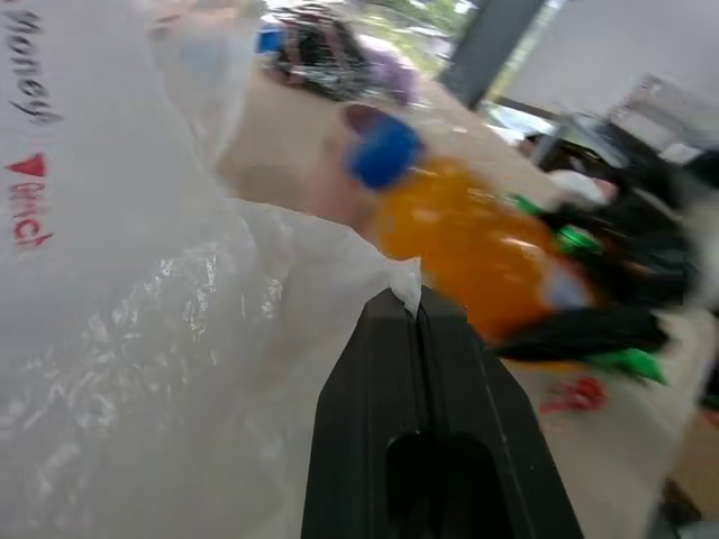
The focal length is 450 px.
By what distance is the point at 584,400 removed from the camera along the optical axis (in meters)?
0.333

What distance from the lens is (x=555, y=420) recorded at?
31.4 cm

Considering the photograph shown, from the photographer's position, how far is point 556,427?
1.016ft

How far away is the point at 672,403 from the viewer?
39.2cm

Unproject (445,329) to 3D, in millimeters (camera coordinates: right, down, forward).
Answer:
(14, 10, 75)

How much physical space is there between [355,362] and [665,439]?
39.0cm

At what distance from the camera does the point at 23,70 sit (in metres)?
0.134

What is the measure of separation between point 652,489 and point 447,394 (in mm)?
336

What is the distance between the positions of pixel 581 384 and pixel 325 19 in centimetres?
49.0

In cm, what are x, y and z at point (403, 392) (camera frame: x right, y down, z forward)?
(0.6, 1.7, 6.5)

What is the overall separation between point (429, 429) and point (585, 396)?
0.327 m

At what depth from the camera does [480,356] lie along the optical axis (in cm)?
7.0

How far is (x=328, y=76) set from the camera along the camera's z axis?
20.84 inches

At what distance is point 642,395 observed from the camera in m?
0.380

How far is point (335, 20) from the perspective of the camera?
0.553 m

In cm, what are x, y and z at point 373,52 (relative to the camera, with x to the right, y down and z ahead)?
(1.7, -30.8, 62.7)

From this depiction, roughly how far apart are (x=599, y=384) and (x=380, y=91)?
0.460 meters

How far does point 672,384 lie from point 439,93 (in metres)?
0.565
